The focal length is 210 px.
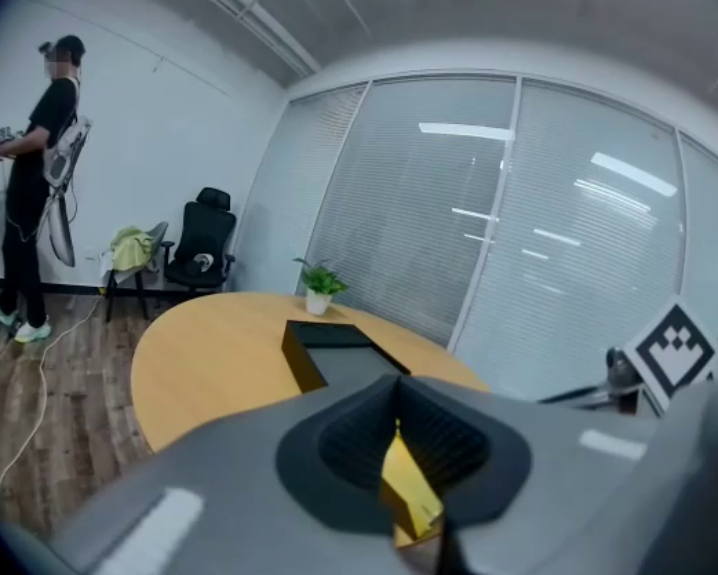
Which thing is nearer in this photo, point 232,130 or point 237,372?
point 237,372

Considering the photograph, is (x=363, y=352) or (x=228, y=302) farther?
(x=228, y=302)

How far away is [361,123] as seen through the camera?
1.25m

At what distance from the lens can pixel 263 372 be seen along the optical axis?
1.357 ft

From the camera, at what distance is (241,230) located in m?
1.99

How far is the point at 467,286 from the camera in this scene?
2.957 ft

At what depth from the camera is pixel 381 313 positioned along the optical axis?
3.742ft

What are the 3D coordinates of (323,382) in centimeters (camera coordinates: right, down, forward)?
(-5.9, 15.2, 32.1)

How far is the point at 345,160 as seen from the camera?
1309mm

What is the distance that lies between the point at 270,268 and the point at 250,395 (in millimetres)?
1486

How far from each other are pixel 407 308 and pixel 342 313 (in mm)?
340

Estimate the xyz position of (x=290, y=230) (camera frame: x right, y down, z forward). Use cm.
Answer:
(-54.3, -43.3, 156.9)

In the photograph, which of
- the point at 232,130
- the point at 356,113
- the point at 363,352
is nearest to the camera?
the point at 363,352

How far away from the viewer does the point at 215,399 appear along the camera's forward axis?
0.30 m

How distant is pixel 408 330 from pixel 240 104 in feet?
8.66

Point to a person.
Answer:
(37, 182)

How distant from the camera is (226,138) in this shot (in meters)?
1.66

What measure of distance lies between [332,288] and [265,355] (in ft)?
1.30
